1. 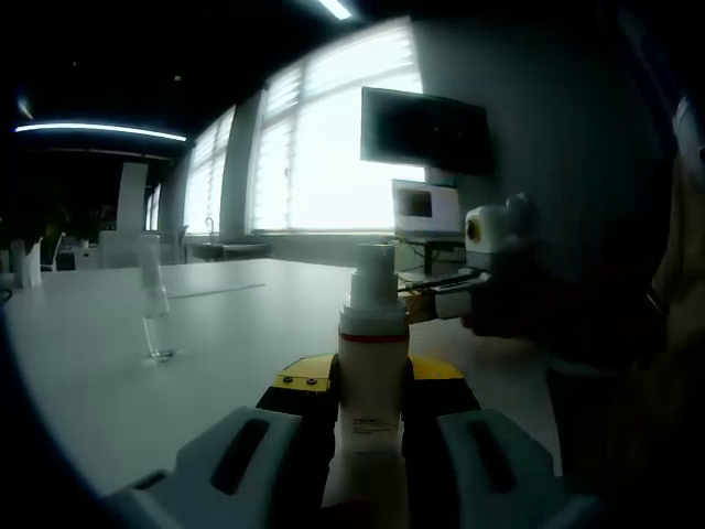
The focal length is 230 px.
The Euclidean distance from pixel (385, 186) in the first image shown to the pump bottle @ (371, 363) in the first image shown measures 1.537 metres.
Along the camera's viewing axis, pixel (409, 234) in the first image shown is 0.977 metres out.
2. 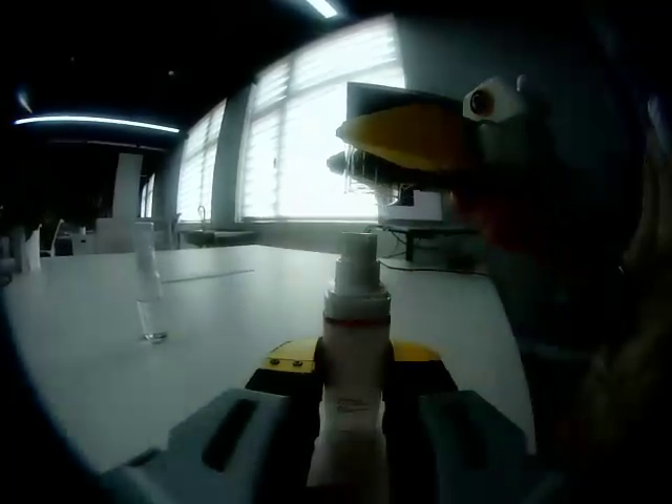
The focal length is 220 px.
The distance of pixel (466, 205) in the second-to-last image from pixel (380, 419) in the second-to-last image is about 1.384 metres.
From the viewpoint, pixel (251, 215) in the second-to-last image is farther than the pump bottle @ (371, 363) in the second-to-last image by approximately 2.271 metres.
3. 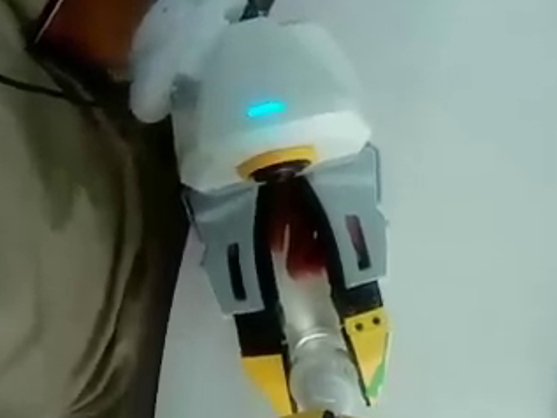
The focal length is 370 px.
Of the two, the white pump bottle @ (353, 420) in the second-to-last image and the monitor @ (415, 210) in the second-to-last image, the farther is the monitor.
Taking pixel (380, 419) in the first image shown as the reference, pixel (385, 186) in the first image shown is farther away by 1.429 metres.
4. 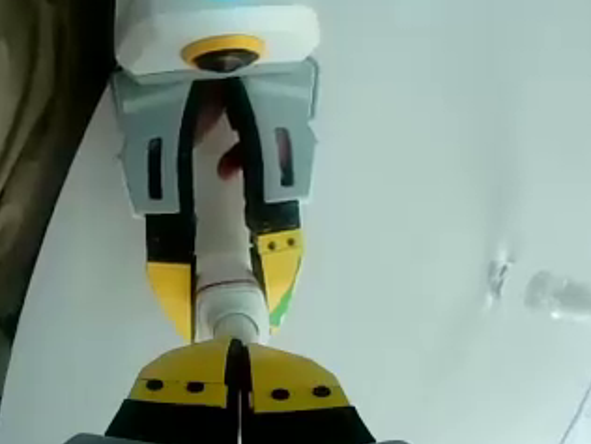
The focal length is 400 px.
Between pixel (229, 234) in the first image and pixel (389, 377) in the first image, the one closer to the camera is pixel (389, 377) in the first image.
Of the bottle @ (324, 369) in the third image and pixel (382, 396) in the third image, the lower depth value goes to the bottle @ (324, 369) in the third image.
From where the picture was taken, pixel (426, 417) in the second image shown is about 0.047 metres away.
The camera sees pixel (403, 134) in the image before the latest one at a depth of 0.244 metres.
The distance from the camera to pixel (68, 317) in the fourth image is 0.212 metres.
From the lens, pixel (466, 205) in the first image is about 1.249 metres away.
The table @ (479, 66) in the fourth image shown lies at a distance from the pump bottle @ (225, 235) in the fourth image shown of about 0.226 metres.
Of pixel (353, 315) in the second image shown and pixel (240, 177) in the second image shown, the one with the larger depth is pixel (240, 177) in the second image shown.
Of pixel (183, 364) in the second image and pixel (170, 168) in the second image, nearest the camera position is pixel (183, 364) in the second image.
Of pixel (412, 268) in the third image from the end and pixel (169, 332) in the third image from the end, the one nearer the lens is pixel (169, 332) in the third image from the end.
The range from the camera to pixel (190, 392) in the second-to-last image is 0.224 metres.
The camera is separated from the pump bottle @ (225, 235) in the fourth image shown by 0.225 metres.
